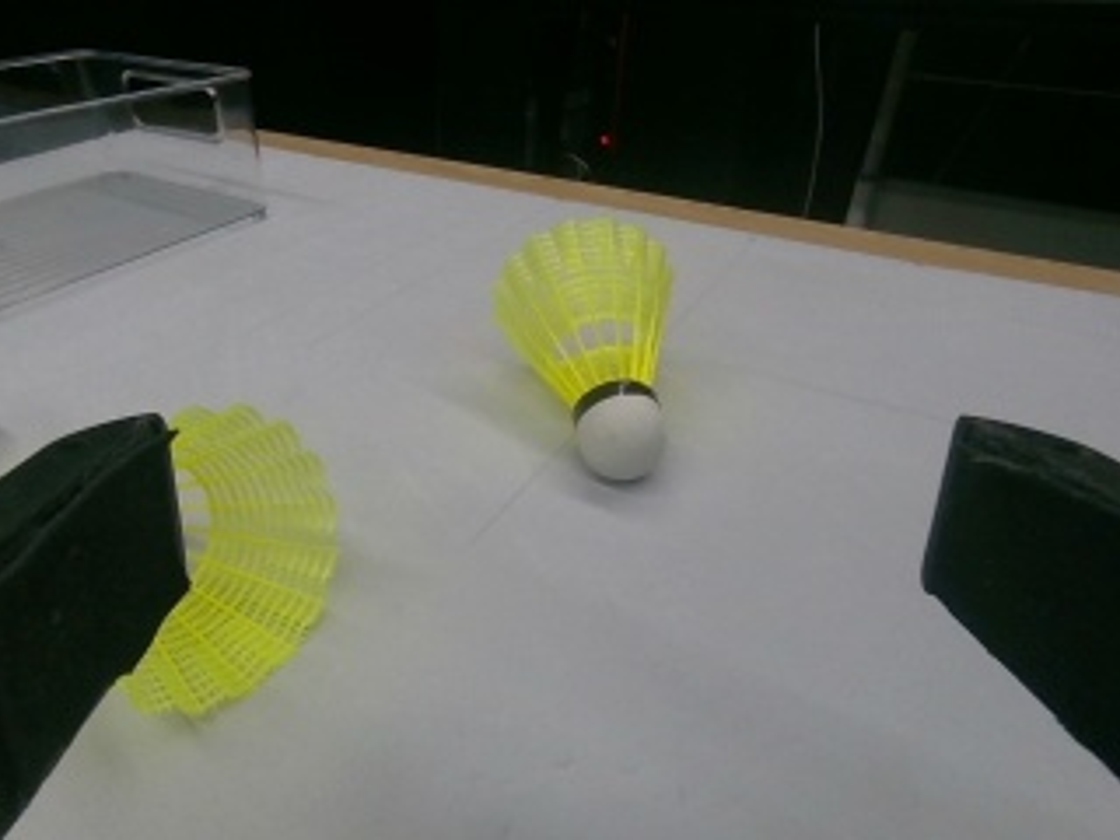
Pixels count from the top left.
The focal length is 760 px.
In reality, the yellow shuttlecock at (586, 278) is 4.8 centimeters wide.
